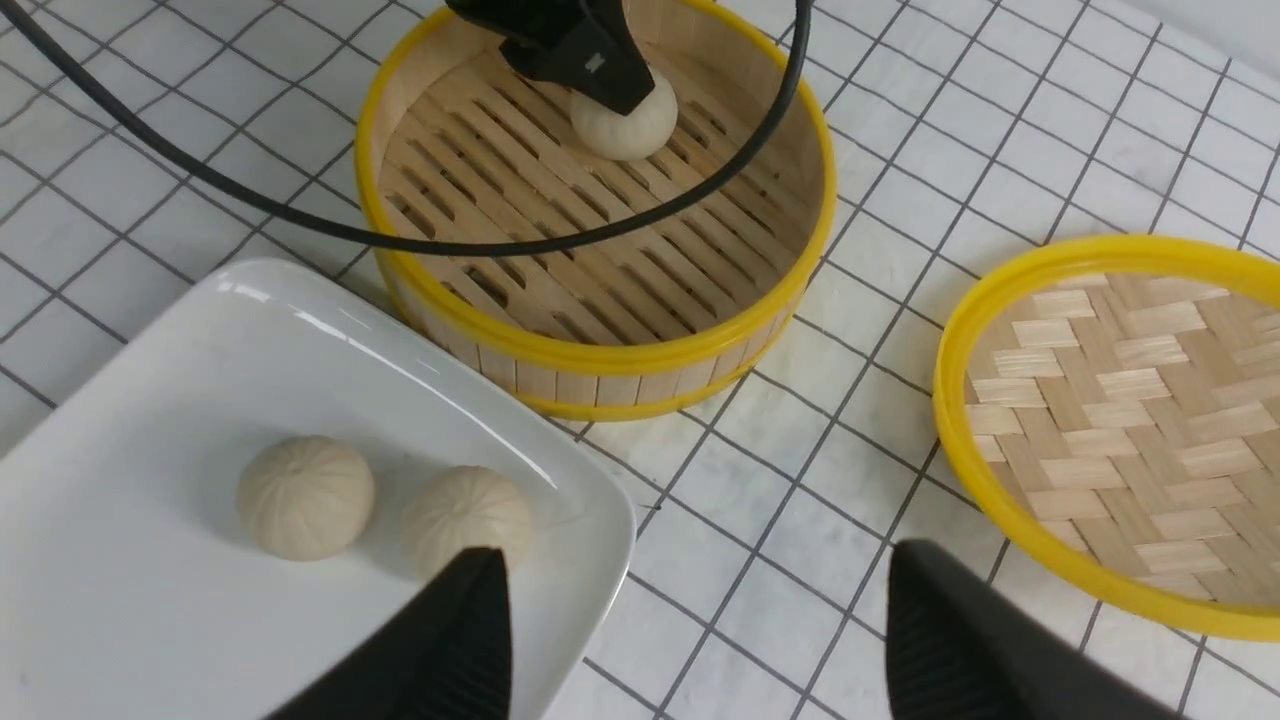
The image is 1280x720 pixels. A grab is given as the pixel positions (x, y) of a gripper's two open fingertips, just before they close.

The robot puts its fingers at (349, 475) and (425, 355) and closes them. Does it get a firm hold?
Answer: No

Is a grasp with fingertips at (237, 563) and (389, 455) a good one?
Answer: Yes

